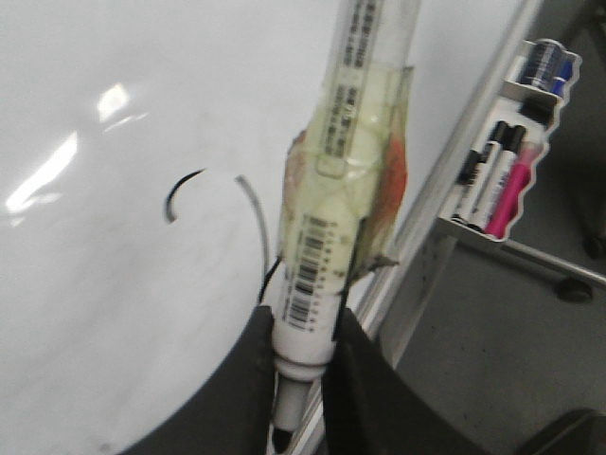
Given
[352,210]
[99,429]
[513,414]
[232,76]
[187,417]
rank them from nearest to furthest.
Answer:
[187,417] < [352,210] < [99,429] < [232,76] < [513,414]

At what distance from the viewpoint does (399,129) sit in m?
0.092

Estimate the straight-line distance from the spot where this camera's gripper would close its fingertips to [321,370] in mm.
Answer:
18

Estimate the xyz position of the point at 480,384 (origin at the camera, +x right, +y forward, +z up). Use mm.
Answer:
(384, 1021, -381)

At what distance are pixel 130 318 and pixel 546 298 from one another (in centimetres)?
112.5

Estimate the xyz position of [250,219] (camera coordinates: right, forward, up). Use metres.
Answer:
(-0.026, 0.230, -0.005)

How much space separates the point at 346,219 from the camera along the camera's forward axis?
9.0cm

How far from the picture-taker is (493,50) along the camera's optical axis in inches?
13.72

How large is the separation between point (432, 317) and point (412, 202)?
0.898 meters

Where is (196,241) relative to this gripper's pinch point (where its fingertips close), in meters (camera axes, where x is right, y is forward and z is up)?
(-0.048, 0.097, 0.018)

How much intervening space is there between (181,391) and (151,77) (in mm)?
138

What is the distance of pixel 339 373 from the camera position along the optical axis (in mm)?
90

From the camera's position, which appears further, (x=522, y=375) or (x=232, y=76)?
(x=522, y=375)

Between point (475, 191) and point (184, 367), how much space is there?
35.5 centimetres

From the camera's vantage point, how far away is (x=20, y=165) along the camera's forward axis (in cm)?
17.4

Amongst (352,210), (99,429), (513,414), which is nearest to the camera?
(352,210)

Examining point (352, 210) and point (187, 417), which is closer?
point (187, 417)

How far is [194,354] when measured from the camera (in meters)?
0.212

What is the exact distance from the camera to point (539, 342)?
3.456 ft

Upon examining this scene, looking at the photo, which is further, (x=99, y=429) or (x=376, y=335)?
(x=376, y=335)

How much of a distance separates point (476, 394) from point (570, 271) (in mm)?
352

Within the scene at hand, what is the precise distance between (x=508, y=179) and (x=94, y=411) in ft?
1.372

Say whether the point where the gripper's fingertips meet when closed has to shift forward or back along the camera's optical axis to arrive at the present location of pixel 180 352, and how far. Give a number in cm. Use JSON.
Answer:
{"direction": "forward", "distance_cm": 9.2}

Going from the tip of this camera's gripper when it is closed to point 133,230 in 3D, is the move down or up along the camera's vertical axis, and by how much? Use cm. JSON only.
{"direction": "up", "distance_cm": 2.4}

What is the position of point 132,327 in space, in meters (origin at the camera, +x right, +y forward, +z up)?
(-0.072, 0.197, -0.050)

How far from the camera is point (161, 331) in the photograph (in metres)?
0.204

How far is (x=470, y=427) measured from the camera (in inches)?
38.49
